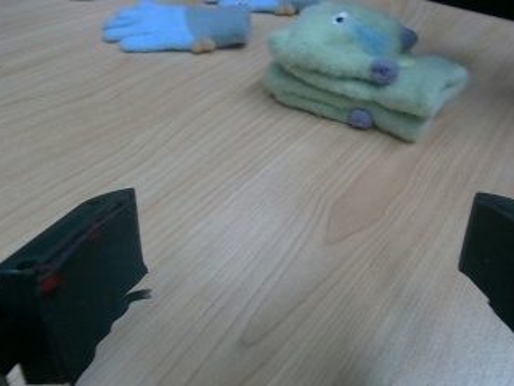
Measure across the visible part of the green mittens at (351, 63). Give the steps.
Physical size ≈ 11.5 cm
Opposite edges: (269, 37), (452, 96)
Apparent size = √((452 − 269)² + (96 − 37)²) = 192 px
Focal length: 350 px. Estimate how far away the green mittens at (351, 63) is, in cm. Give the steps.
Distance from the camera = focal length × physical size / apparent size = 350 × 11.5 / 192 = 21.0 cm
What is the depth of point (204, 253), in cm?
15.3
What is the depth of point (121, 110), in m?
0.229
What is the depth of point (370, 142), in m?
0.213
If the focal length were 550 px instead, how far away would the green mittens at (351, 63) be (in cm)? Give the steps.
Distance from the camera = focal length × physical size / apparent size = 550 × 11.5 / 192 = 32.9 cm
